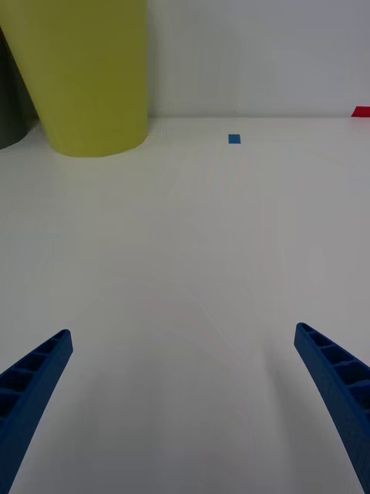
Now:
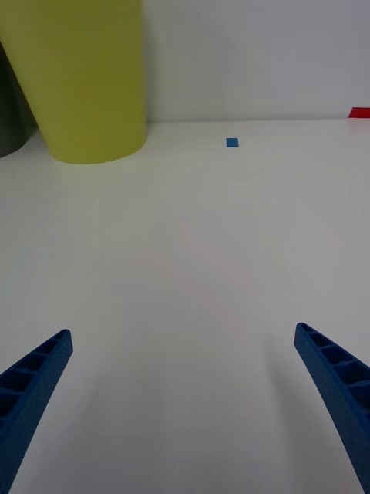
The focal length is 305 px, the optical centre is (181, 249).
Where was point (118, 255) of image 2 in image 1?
[118, 249]
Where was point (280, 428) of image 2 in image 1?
[277, 425]
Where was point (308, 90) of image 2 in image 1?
[312, 88]
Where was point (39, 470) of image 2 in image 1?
[36, 462]
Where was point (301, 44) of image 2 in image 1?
[305, 41]
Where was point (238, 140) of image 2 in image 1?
[240, 137]
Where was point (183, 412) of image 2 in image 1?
[180, 407]
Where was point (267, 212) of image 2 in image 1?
[268, 210]
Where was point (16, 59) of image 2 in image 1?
[18, 49]
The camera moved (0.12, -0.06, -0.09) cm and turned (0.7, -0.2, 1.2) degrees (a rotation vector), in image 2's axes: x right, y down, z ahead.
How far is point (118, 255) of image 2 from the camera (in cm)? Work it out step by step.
Match in image 1: (118, 249)
Lens distortion: small
Without the rotation = (118, 249) rotated by (-0.7, 0.2, -1.2) degrees = (119, 254)
Shift in x = 119 - 118 = 1 px, too small to triangulate
Estimated depth ≈ 28.6 cm
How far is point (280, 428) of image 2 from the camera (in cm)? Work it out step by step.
Match in image 1: (277, 425)
Lens distortion: small
Without the rotation = (277, 425) rotated by (-0.7, 0.2, -1.2) degrees = (283, 428)
Shift in x = 283 - 280 = 3 px, too small to triangulate
Estimated depth ≈ 16.6 cm
